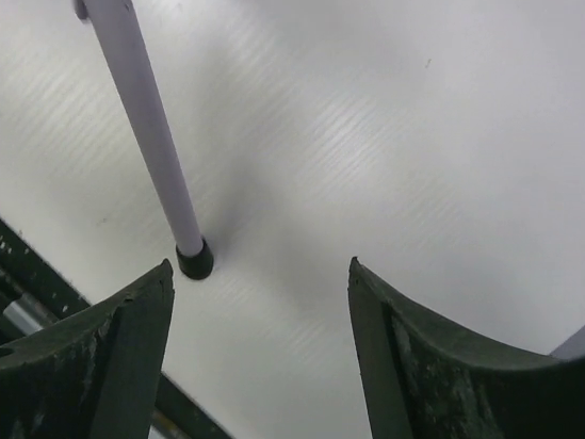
camera-to-point [82, 241] distance (inches): 9.5
point [311, 259] distance to camera (inches): 9.8
range to point [36, 169] (inches): 9.2
direct distance point [120, 323]–point [311, 259] (inches): 6.3
